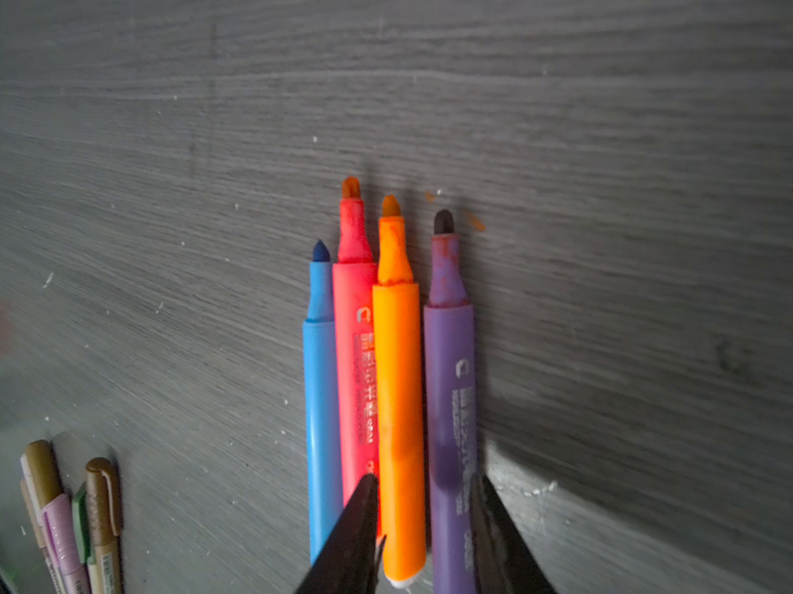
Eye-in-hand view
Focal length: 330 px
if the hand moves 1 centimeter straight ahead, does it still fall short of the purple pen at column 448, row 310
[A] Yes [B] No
A

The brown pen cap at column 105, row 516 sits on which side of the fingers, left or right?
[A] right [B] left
B

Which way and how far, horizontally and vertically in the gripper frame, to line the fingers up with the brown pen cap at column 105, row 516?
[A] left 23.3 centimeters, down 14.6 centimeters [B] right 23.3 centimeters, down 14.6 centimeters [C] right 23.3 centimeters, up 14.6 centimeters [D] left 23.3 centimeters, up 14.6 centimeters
A

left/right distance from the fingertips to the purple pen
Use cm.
right 0.4 centimeters

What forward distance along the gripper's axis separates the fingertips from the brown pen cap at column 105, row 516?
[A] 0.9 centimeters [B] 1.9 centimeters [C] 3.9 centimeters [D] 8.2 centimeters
D

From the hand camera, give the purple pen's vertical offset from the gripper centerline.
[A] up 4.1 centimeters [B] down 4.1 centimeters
A

